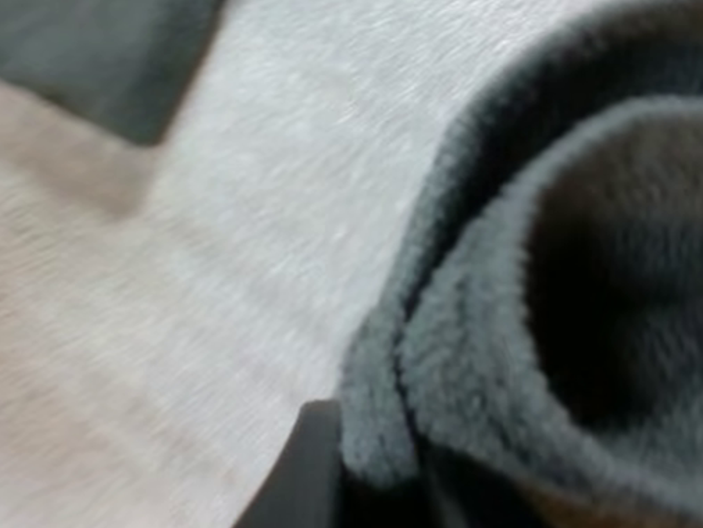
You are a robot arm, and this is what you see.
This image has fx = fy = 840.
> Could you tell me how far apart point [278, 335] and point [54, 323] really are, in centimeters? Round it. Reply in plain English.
The Euclidean distance from point [278, 335] to point [54, 323] measures 12 cm.
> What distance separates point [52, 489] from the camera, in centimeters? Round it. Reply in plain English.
Measured from the camera, point [52, 489] is 39 cm away.
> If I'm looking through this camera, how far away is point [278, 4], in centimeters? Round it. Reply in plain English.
The camera is separated from point [278, 4] by 41 cm.
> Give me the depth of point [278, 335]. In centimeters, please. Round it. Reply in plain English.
Point [278, 335] lies at roughly 37 cm from the camera.
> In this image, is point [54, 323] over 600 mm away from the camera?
No.
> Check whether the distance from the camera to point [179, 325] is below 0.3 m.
No.
